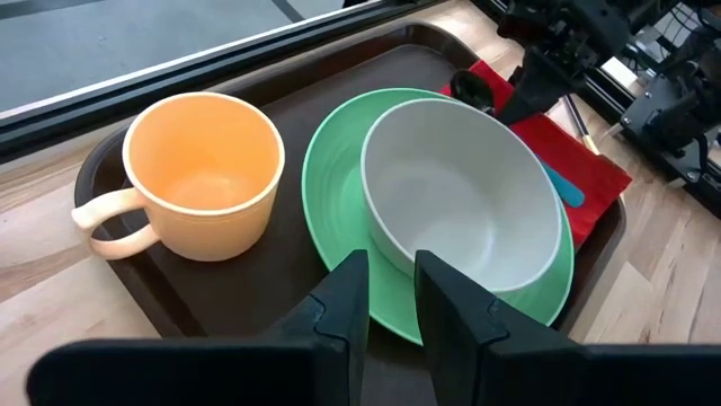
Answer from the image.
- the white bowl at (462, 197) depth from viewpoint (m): 0.356
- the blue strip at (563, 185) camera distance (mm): 416
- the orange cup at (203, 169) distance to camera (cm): 28.0
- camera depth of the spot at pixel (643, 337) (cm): 36.3
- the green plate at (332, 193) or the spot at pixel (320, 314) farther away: green plate at (332, 193)
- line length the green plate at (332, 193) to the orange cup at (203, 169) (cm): 10.5
